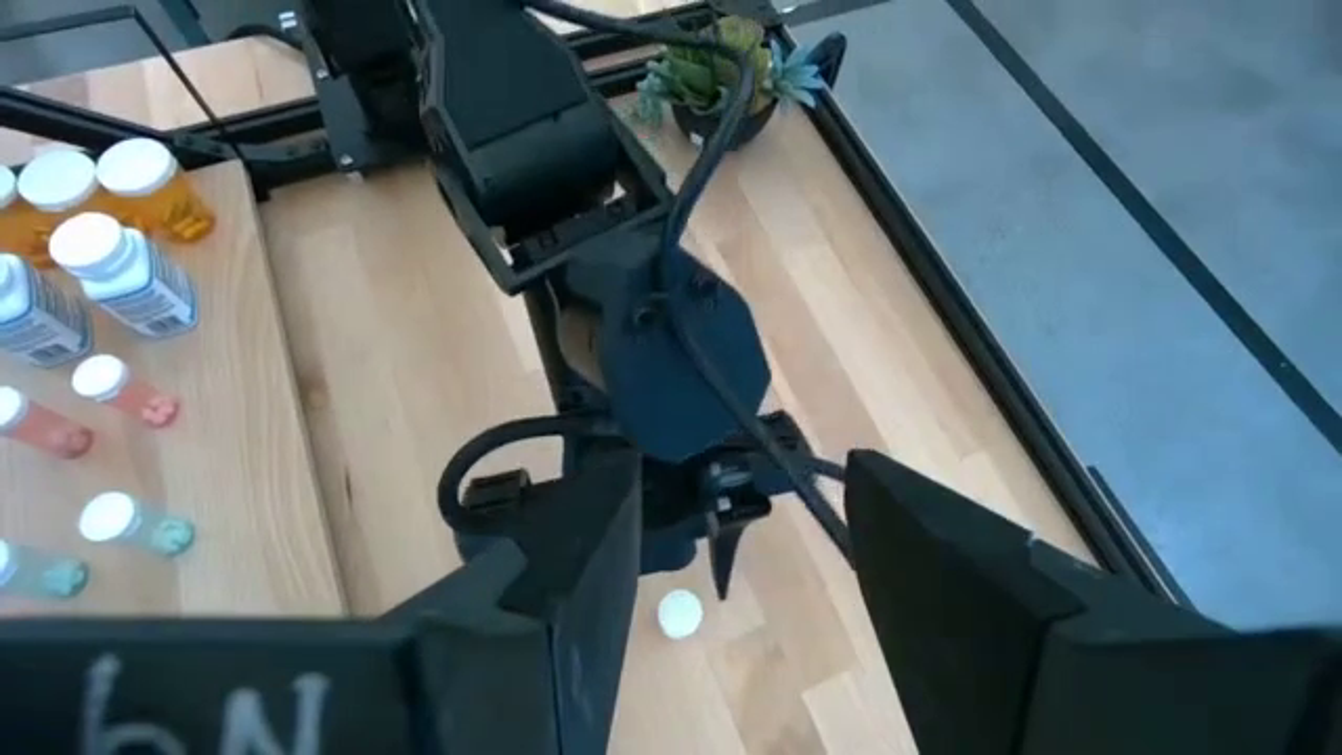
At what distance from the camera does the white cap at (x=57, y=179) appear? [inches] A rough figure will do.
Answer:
Roughly 18 in
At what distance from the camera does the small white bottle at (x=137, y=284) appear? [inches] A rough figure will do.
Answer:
Roughly 17 in
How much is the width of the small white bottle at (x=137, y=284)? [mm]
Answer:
Roughly 47 mm
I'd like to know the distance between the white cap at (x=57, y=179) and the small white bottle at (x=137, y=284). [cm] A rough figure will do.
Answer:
Roughly 11 cm
